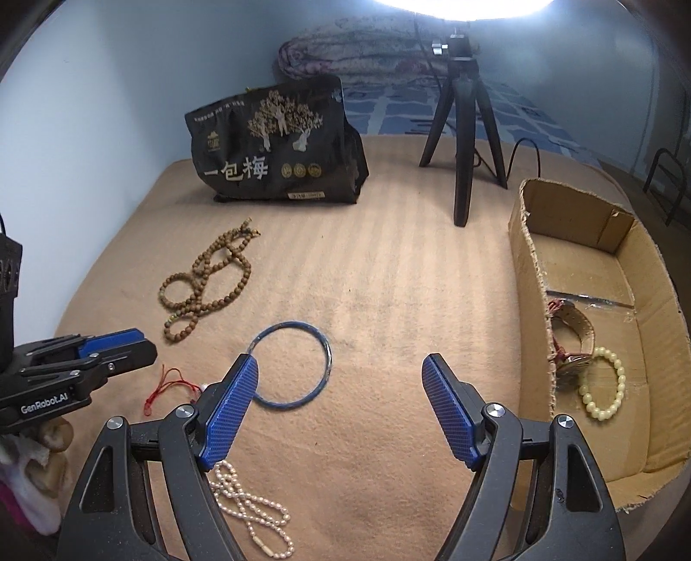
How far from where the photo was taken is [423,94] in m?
0.643

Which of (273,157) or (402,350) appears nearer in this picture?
(402,350)

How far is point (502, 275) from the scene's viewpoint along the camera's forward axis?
20.3 centimetres

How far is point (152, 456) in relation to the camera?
55 millimetres

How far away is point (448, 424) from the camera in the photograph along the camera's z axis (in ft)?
0.262

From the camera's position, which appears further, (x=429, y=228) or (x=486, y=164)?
(x=486, y=164)

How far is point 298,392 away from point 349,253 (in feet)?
0.438

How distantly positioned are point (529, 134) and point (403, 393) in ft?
2.053

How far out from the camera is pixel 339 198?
0.962 ft

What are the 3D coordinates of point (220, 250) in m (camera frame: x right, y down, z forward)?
(-0.138, -0.042, 0.285)

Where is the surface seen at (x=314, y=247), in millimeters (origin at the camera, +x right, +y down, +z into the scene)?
(-25, -39, 260)

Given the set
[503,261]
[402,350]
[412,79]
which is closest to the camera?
[402,350]

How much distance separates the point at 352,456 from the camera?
0.466ft

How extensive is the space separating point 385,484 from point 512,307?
162 mm

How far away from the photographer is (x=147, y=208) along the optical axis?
420 millimetres

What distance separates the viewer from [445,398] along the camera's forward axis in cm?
8.6

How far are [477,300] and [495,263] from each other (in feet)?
0.165

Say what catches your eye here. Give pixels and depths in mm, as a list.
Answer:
- cardboard box [534, 275]: 134 mm
